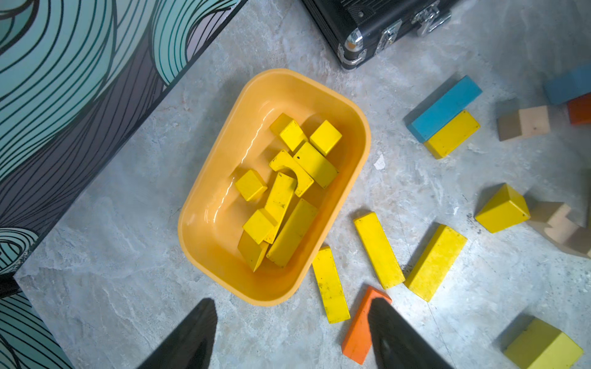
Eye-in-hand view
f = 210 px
Which way should the small yellow brick at pixel (x=446, y=244) slide to get closer to the centre of the photo, left or right?
1. left
2. right
1.
Which one, the orange bar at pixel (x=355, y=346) or the small yellow brick at pixel (x=446, y=244), is not the leftmost of the two?
1. the small yellow brick
2. the orange bar
1.
To set a block down between the blue block at pixel (x=462, y=94) and the orange bar in the image, which side of the orange bar should it go on, left or right?
1. left
2. right
2.
